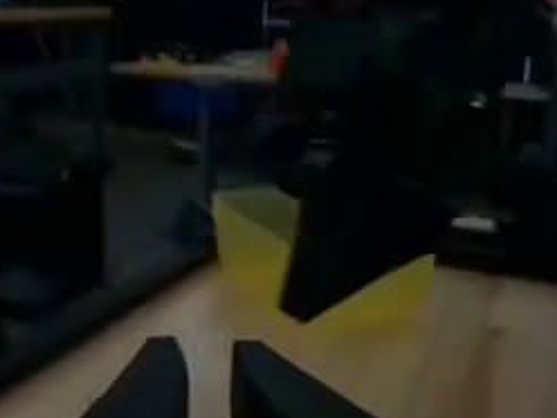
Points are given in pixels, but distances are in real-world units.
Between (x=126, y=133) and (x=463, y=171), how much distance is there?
3.86 meters

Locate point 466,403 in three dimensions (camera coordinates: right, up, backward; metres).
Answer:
(0.114, -0.122, -0.474)

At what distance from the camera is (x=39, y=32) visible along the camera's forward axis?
11.474 ft

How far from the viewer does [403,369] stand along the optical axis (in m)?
0.51

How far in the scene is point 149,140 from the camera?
4.12 meters

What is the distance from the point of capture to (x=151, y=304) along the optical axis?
58.8 centimetres

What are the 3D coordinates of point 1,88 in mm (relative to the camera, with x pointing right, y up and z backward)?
(-1270, 555, -3204)

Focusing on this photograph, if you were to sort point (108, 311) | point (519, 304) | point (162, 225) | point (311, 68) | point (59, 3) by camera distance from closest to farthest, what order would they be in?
point (311, 68)
point (108, 311)
point (519, 304)
point (162, 225)
point (59, 3)

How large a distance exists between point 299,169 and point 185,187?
3453mm

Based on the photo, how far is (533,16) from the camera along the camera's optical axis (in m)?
0.39

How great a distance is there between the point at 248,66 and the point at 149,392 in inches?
115.63

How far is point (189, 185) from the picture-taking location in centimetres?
385.9

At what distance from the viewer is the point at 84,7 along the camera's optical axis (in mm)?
3564

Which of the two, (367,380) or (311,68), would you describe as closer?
(311,68)

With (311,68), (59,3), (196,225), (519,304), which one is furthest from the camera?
(59,3)

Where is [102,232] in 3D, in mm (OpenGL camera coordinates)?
(-670, -88, -2691)

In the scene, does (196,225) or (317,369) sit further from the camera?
(196,225)

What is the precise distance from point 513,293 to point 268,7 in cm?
310.3

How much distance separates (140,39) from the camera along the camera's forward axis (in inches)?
142.84

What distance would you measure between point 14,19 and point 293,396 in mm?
3656

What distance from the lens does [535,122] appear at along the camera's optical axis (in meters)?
2.53

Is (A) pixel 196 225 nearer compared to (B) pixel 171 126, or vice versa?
(A) pixel 196 225

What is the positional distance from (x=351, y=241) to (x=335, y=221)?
0.044 ft
